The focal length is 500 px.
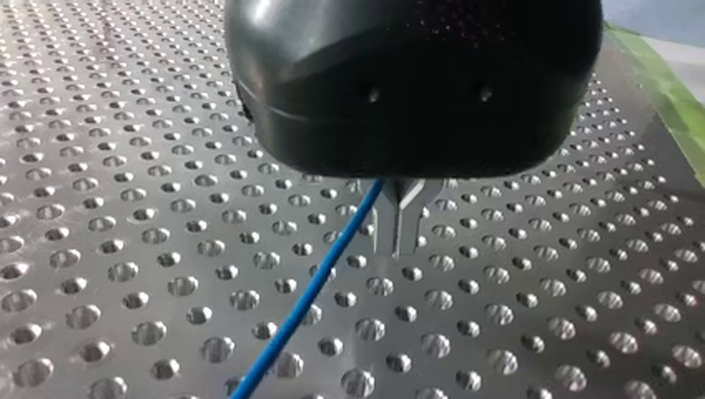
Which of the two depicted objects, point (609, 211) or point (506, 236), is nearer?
point (506, 236)

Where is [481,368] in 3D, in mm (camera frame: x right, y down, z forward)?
(36, 44, 147)

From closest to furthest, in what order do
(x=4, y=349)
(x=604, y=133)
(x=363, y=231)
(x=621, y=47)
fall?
(x=4, y=349)
(x=363, y=231)
(x=604, y=133)
(x=621, y=47)

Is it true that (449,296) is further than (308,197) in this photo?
No

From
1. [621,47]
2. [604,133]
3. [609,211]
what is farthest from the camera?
[621,47]

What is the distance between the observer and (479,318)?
0.536 feet

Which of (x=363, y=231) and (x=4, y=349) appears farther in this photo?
(x=363, y=231)

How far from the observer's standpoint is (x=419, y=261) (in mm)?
183

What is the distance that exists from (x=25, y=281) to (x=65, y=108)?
0.127m

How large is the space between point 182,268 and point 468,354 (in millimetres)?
94

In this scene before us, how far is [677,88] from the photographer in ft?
1.355

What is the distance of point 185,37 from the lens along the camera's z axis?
1.189ft

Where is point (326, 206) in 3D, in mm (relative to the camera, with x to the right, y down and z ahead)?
(-13, -3, 205)

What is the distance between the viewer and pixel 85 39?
0.331 meters

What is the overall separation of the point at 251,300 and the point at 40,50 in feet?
0.822

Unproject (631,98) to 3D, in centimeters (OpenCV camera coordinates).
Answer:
(20.1, -8.6, 37.5)

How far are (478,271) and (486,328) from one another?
1.09 inches

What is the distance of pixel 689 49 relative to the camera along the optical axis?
57.7 cm

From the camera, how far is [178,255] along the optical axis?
0.170m

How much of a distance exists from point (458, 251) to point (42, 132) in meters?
0.189

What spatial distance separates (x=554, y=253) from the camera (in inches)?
7.86

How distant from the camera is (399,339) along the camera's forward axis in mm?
151
